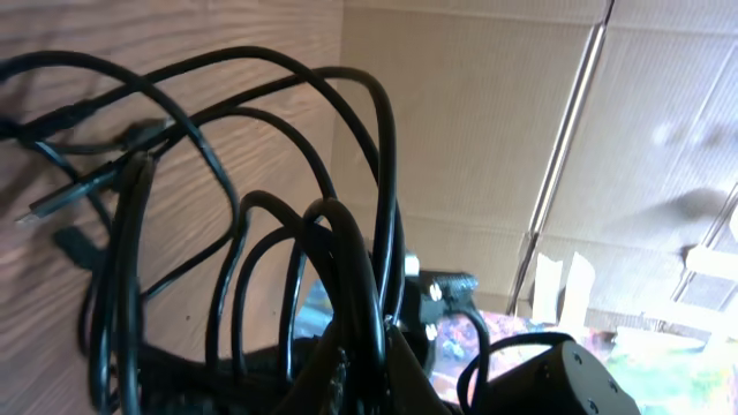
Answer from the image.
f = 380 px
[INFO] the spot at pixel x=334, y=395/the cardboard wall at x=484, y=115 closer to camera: The spot at pixel x=334, y=395.
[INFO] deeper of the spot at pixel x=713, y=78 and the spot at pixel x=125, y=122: The spot at pixel x=713, y=78.
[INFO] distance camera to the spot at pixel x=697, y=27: 56 centimeters.
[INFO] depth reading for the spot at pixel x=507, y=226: 77 centimeters.
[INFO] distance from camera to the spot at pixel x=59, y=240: 19 centimeters.
